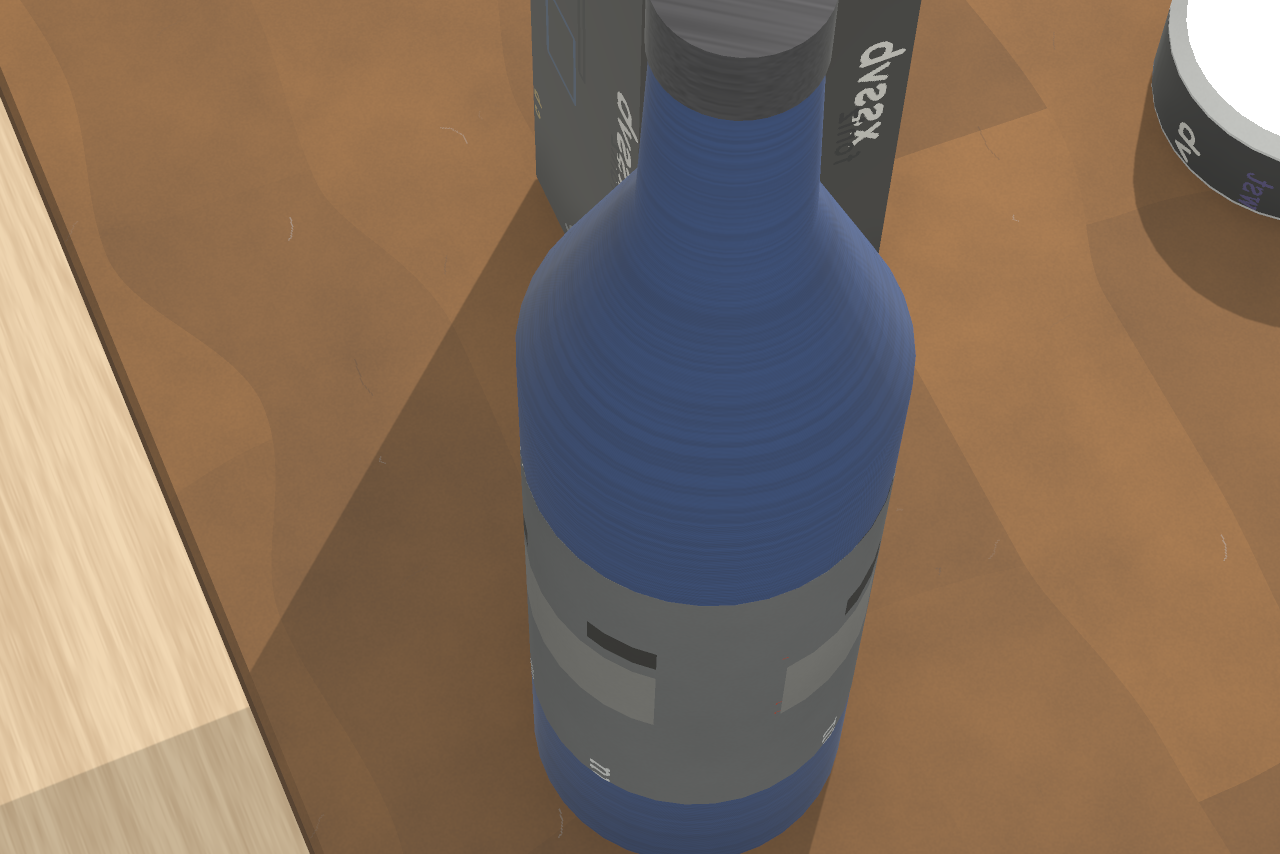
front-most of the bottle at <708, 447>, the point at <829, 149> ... The bottle at <708, 447>.
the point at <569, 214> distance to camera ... 75.3cm.
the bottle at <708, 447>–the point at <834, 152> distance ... 19.8cm.
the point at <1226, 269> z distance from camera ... 76.7cm.
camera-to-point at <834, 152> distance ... 69.3cm.
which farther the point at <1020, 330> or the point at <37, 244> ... The point at <37, 244>.
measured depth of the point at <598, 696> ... 61.3cm.
